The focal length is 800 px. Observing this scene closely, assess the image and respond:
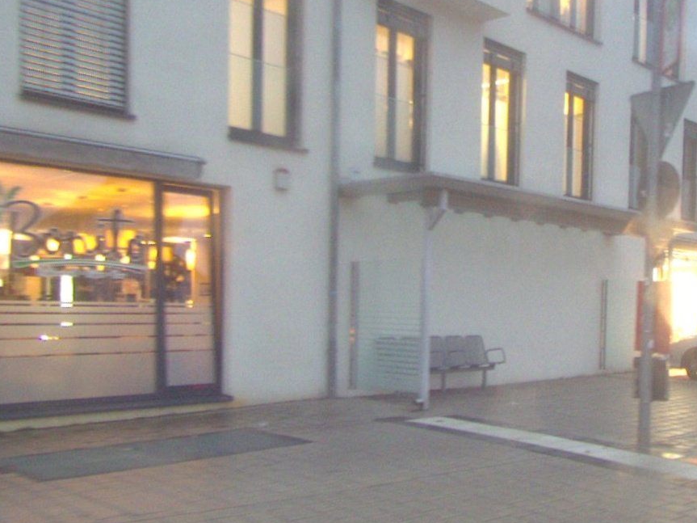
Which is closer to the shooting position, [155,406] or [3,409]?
[3,409]

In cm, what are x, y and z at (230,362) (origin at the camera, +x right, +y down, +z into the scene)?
(-151, 126, 1044)

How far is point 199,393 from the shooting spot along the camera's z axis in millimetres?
10255

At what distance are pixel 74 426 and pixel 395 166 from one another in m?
5.94

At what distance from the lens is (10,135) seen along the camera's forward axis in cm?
857

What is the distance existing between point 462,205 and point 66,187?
5308 mm

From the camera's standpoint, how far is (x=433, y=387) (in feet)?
42.1

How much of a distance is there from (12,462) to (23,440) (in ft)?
3.63

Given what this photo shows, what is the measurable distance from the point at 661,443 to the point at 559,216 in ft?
17.1

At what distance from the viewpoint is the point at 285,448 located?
7.52 meters

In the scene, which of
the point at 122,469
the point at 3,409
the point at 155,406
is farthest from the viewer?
the point at 155,406

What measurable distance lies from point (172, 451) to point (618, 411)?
608 cm

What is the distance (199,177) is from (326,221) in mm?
2081

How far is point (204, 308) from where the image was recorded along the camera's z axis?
413 inches

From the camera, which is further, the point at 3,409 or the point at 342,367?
the point at 342,367

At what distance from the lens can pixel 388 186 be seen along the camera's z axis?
35.6 ft

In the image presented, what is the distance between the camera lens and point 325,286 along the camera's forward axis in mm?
11462

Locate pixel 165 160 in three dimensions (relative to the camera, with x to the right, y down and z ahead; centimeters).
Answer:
(-209, -110, 965)

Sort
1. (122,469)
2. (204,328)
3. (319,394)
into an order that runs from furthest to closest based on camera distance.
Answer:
(319,394)
(204,328)
(122,469)

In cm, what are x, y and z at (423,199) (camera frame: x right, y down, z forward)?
(100, -78, 1061)

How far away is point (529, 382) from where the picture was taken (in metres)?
13.9

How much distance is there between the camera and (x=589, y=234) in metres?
15.9
